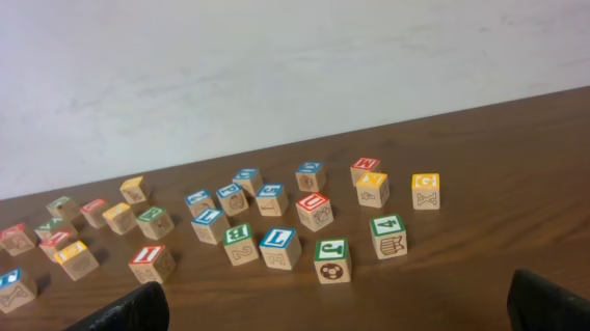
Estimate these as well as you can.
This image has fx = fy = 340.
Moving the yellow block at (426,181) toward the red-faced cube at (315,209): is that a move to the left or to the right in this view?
left
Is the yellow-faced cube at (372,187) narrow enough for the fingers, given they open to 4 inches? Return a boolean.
True
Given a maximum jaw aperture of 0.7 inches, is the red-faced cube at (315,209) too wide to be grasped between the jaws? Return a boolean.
True
